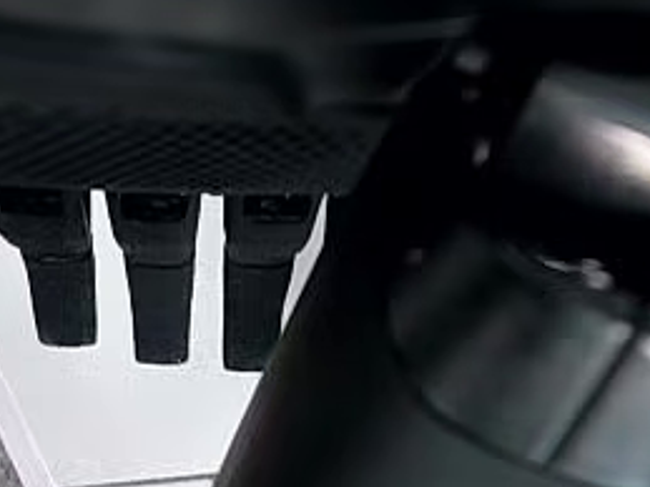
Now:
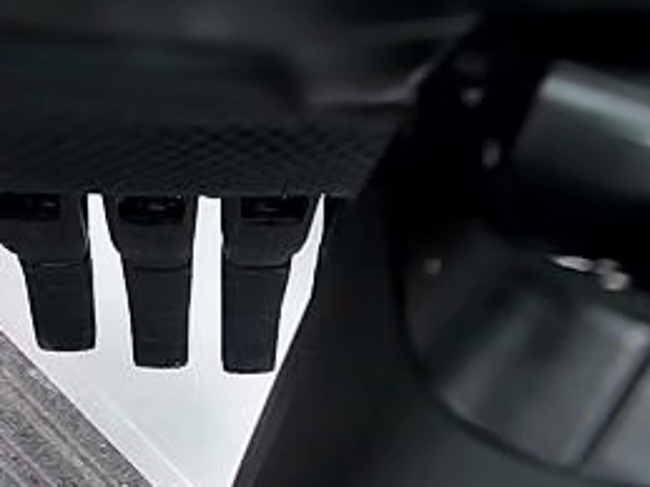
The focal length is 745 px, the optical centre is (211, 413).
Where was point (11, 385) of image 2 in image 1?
out of view
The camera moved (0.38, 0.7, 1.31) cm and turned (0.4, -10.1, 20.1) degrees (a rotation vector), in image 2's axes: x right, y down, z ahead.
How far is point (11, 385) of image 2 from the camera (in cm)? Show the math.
Same point in image 1: out of view, so can't triangulate
Estimated depth: about 60.9 cm
